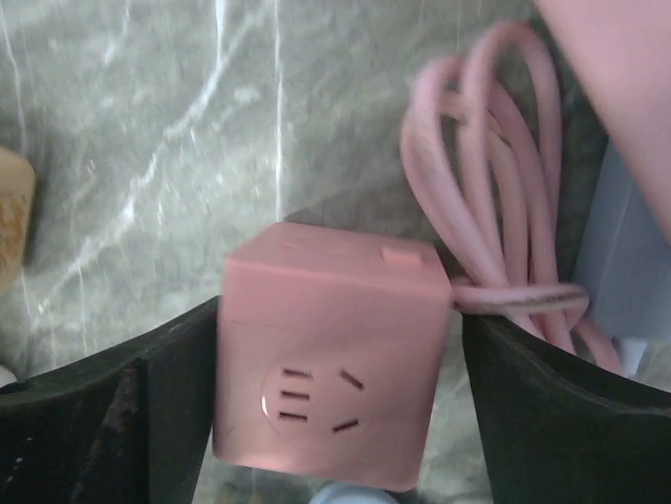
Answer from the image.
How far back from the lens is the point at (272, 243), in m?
0.135
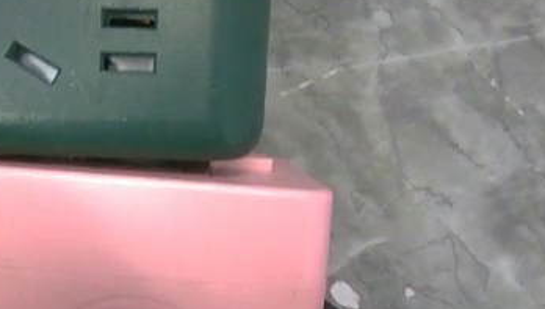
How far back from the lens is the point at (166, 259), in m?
0.102
